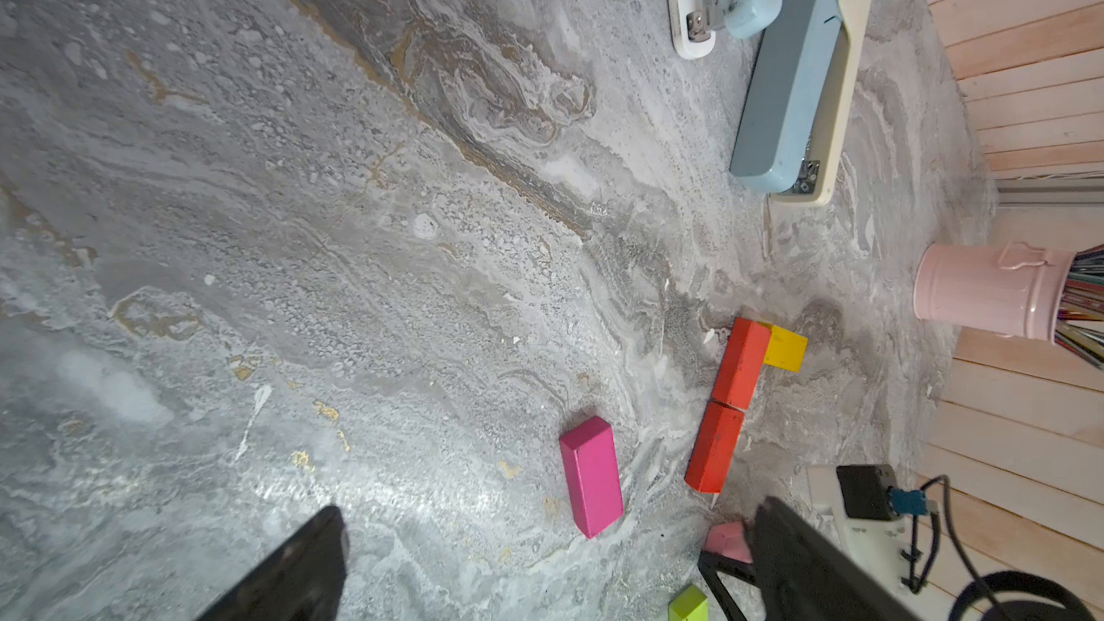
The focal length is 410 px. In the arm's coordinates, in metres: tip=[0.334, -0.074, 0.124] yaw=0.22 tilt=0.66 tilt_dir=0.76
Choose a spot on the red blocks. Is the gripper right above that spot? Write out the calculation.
Red blocks: pixel (739, 363)
Where the gripper would land: (418, 373)
Gap right in the picture ~ 0.219 m
Gap up in the picture ~ -0.032 m, after correcting for the viewing angle (in raw pixels, the point is above the landing spot)
Picture right, in the arm's axes = (cos(yaw), sin(yaw)) = (cos(0.22), sin(0.22)) = (0.976, 0.218)
Picture up, in the arm's axes = (-sin(yaw), cos(yaw)) = (-0.218, 0.976)
Move = gap right * picture right + gap up * picture up = 0.219 * (0.976, 0.218) + (-0.032) * (-0.218, 0.976) = (0.221, 0.017) m
Goal = tip + move = (0.334, -0.074) + (0.221, 0.017) = (0.555, -0.057) m
Distance to move = sqrt(0.221**2 + 0.017**2) = 0.222 m
Lined up (within 0.02 m)? 0.222 >= 0.02, so no
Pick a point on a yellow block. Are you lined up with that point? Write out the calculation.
Yellow block: pixel (787, 347)
Where the gripper would land: (418, 373)
Gap right in the picture ~ 0.278 m
Gap up in the picture ~ -0.029 m, after correcting for the viewing angle (in raw pixels, the point is above the landing spot)
Picture right, in the arm's axes = (cos(yaw), sin(yaw)) = (cos(0.22), sin(0.22)) = (0.976, 0.218)
Picture up, in the arm's axes = (-sin(yaw), cos(yaw)) = (-0.218, 0.976)
Move = gap right * picture right + gap up * picture up = 0.278 * (0.976, 0.218) + (-0.029) * (-0.218, 0.976) = (0.278, 0.032) m
Goal = tip + move = (0.334, -0.074) + (0.278, 0.032) = (0.612, -0.042) m
Distance to move = sqrt(0.278**2 + 0.032**2) = 0.280 m
Lined up (within 0.02 m)? 0.280 >= 0.02, so no
